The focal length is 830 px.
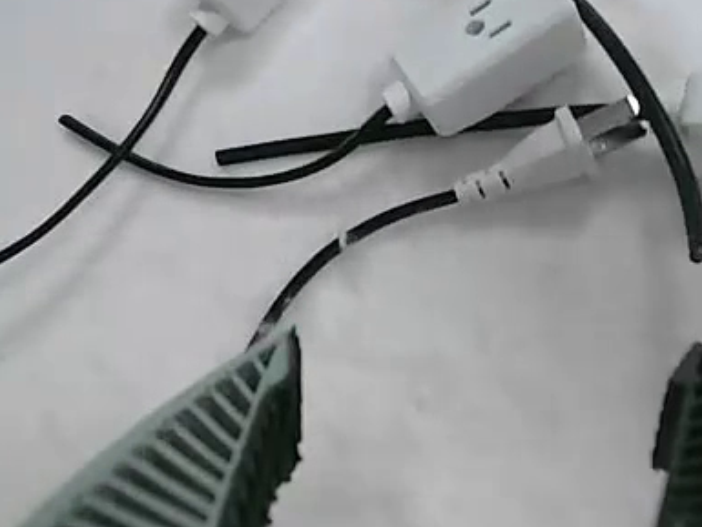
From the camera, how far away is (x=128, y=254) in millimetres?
234

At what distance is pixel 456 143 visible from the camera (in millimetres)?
216

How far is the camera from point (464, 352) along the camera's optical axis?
8.30 inches

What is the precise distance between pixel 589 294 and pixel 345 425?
0.07 m

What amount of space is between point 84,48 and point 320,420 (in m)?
0.13

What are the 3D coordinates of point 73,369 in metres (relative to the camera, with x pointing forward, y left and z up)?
(0.235, 0.078, -0.030)

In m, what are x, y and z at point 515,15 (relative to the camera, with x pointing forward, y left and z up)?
(0.199, -0.040, 0.060)

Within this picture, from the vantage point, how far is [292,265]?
22.3cm

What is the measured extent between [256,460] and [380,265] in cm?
11.3

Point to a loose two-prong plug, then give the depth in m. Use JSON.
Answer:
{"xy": [566, 150], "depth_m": 0.201}

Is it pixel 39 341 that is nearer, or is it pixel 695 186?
pixel 695 186

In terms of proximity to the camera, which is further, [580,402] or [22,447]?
[22,447]

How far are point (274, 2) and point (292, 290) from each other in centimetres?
8.2

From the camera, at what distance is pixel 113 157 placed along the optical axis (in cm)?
23.4

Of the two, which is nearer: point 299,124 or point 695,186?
point 695,186

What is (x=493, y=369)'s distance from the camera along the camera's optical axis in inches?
8.23

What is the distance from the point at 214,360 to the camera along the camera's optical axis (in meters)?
0.23

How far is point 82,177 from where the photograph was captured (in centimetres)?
23.9
